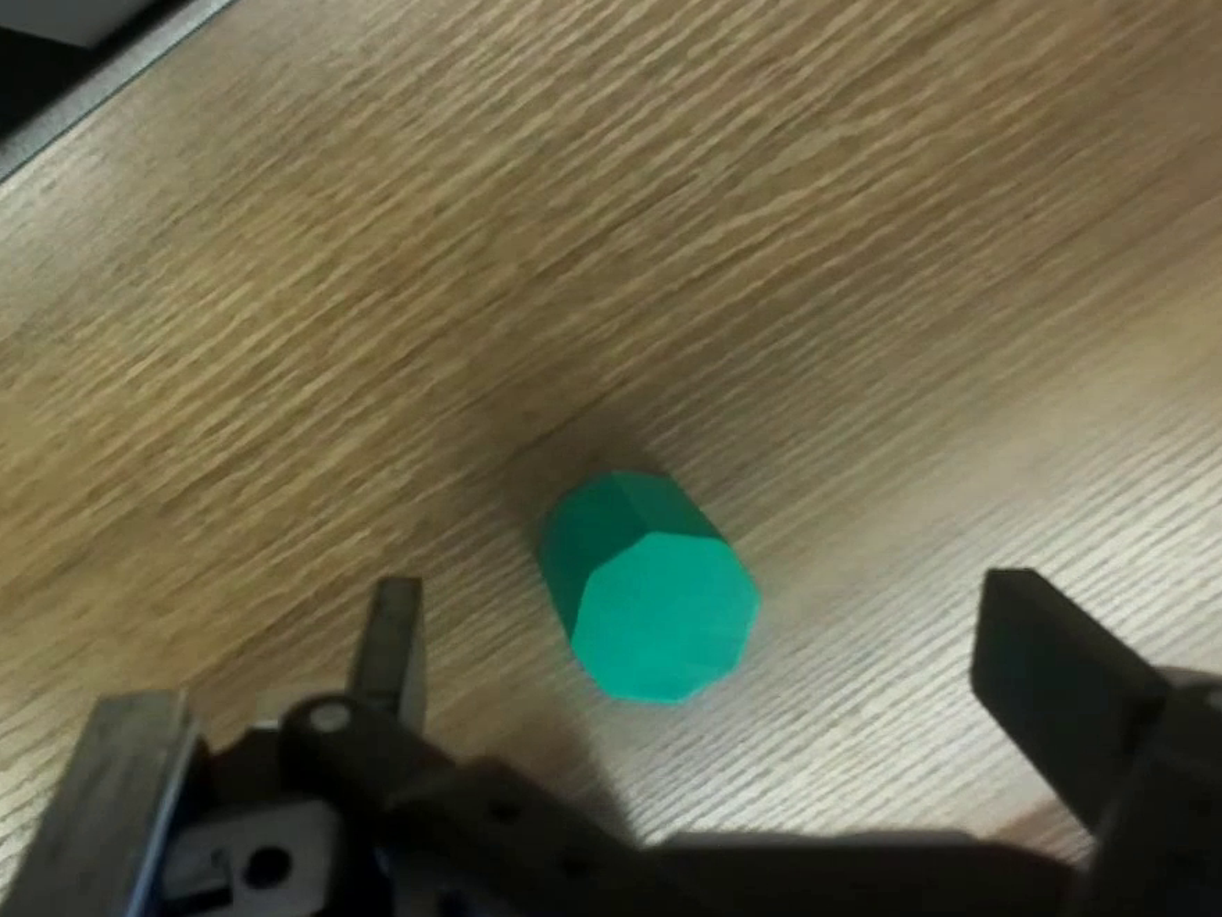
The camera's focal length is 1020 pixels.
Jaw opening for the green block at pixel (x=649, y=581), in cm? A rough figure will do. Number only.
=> 4
